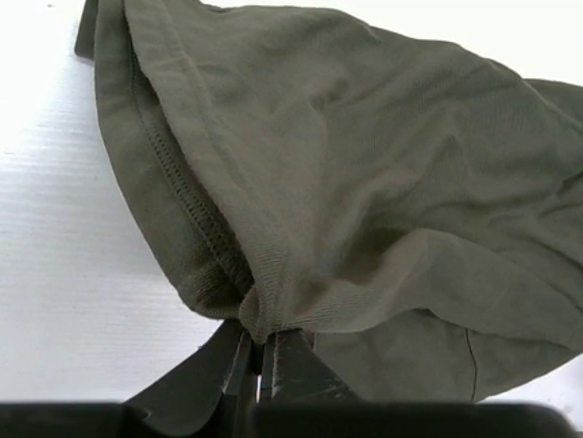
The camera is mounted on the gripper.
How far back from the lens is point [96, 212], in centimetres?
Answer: 29.3 cm
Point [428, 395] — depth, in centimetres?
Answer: 36.0 cm
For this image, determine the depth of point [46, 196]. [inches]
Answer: 11.1 in
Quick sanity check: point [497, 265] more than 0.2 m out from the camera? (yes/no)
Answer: yes
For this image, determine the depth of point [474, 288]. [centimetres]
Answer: 33.7 cm
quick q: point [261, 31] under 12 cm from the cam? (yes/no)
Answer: no
